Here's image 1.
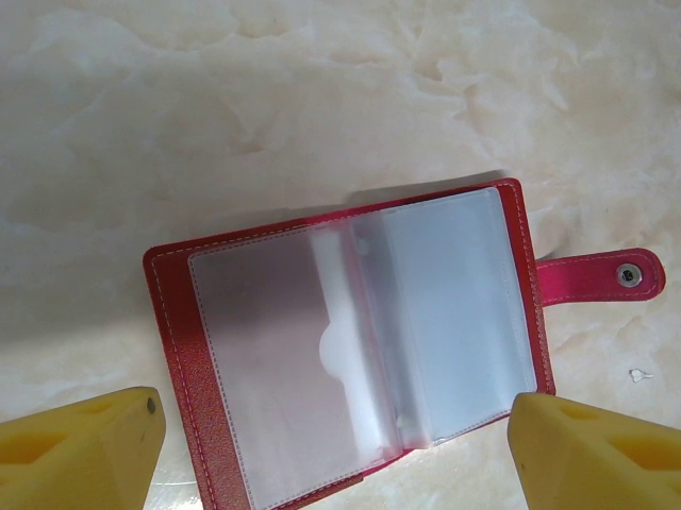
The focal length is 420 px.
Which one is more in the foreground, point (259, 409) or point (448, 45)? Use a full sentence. Point (259, 409) and point (448, 45) differ in depth, and the closer of them is point (259, 409).
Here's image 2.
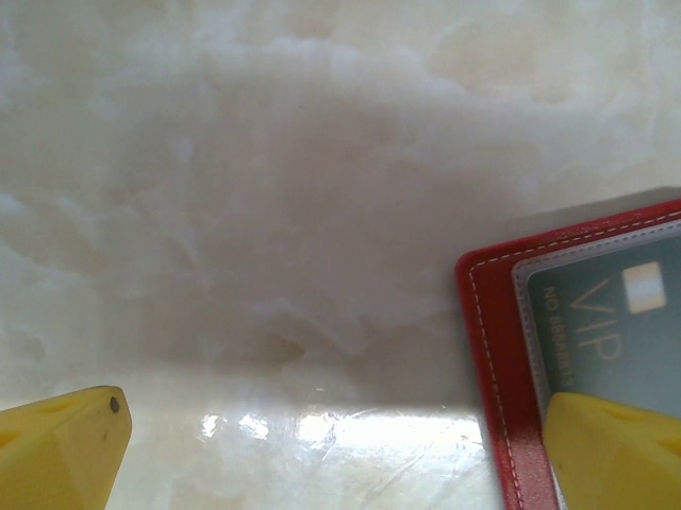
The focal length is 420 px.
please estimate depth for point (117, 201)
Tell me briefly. The range from the camera to point (117, 201) is 105 millimeters.
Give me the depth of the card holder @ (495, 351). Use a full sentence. From the lens, the card holder @ (495, 351) is about 102 millimeters away.
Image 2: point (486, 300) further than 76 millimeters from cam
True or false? true
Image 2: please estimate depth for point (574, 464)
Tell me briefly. The distance between the lens and point (574, 464) is 83 millimeters.
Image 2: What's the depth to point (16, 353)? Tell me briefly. Point (16, 353) appears at a camera distance of 111 millimeters.
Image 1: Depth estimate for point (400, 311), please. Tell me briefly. Point (400, 311) has a depth from the camera of 165 millimeters.
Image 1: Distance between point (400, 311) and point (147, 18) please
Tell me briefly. Point (400, 311) and point (147, 18) sit about 143 millimeters from each other.
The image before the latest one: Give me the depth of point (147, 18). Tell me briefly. The camera's distance to point (147, 18) comes out to 148 millimeters.
